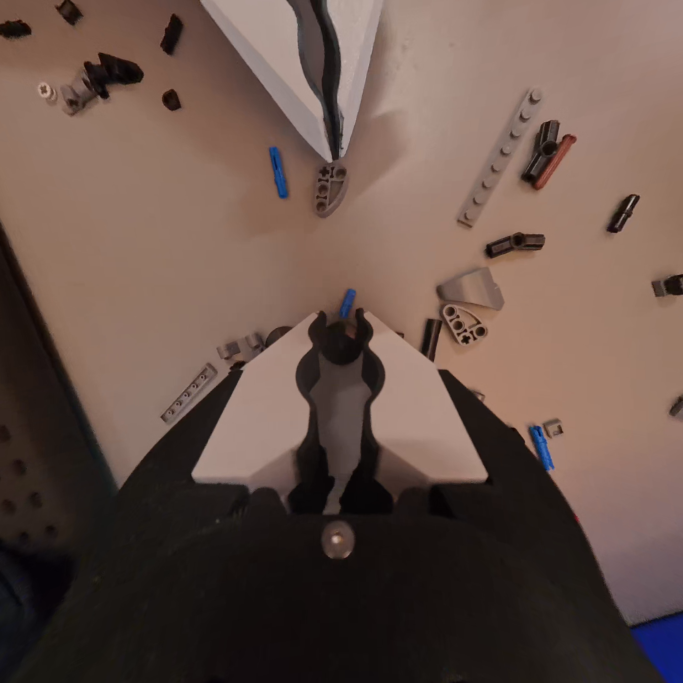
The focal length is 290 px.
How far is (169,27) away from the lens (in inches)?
5.64

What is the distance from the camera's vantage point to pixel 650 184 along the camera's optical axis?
132mm

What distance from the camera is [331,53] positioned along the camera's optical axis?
10.2 centimetres

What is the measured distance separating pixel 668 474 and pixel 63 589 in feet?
1.152

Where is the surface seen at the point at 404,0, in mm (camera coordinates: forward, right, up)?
(135, 30, 160)

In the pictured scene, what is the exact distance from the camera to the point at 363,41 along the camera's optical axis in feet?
0.320

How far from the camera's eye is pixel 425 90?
0.455 feet

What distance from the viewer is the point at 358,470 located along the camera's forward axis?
0.547 ft

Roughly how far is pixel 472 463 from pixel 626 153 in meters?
0.167

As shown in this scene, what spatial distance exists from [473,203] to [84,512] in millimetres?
282

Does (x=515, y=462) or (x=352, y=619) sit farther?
(x=515, y=462)

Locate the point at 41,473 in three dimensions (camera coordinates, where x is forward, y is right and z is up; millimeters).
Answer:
(168, -176, -77)

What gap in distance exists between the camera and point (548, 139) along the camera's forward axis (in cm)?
12.9

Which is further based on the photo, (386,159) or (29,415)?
(29,415)

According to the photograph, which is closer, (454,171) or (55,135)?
(454,171)

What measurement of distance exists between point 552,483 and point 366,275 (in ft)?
0.385

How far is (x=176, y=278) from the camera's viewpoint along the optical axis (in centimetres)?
16.7
